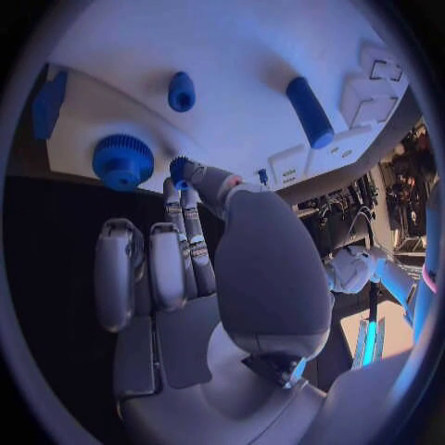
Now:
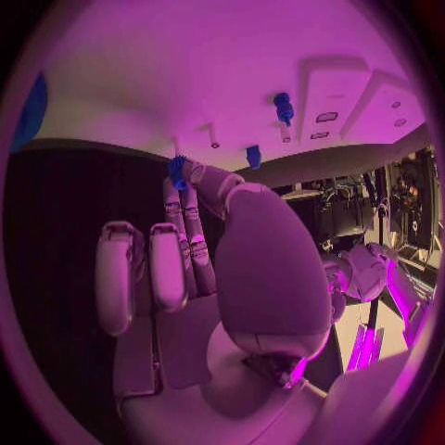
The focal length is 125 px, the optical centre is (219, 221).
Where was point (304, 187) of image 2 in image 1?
[301, 208]
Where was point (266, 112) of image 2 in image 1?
[254, 177]
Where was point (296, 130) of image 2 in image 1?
[273, 180]
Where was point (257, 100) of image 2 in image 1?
[249, 174]
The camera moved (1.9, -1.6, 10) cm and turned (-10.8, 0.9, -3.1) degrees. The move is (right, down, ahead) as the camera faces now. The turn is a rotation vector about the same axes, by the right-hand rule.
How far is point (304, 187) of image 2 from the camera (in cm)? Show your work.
Same point in image 1: (301, 208)
Lens distortion: too large to triangulate
Depth ≈ 132.2 cm
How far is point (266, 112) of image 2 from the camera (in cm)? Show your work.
Same point in image 1: (254, 177)
Lens distortion: too large to triangulate
Depth ≈ 9.5 cm
